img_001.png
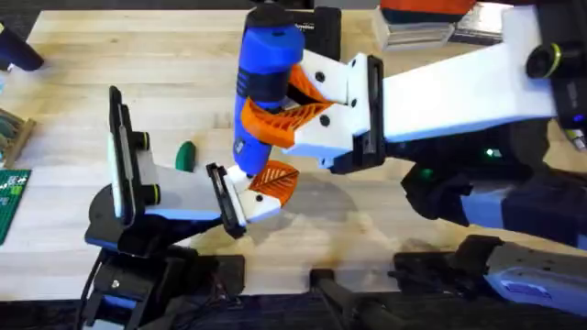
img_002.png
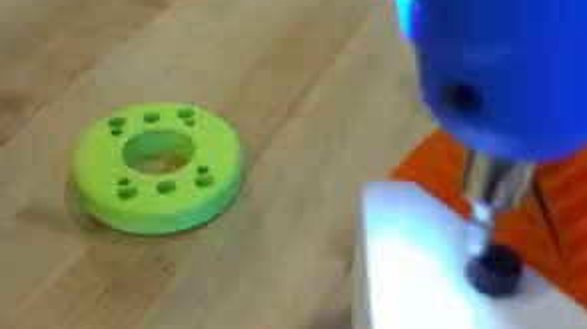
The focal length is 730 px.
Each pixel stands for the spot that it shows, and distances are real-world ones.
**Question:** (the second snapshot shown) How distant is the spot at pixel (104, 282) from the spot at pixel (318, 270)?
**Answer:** 10.2 cm.

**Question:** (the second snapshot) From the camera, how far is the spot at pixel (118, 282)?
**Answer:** 35.5 cm.

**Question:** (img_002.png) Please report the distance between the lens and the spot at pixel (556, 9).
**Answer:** 9.1 cm.

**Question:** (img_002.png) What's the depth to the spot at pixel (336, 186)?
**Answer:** 41.0 cm.

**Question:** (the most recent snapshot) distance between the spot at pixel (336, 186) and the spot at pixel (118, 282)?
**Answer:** 12.7 cm.

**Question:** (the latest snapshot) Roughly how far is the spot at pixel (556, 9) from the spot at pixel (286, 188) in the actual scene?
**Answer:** 31.9 cm.

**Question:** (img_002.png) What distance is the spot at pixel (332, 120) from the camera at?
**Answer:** 45.4 cm.

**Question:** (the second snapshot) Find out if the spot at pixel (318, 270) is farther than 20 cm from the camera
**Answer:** Yes.

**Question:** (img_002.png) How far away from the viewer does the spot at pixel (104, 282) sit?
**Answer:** 35.4 cm.

